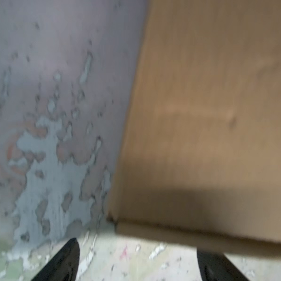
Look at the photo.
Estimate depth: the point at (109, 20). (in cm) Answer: 9.4 cm
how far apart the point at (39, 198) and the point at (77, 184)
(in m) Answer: 0.025 m
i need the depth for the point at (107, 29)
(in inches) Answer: 3.7 in
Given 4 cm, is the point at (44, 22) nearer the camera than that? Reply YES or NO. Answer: NO
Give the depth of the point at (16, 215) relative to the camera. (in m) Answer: 0.095 m
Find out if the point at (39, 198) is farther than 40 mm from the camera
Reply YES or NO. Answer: YES
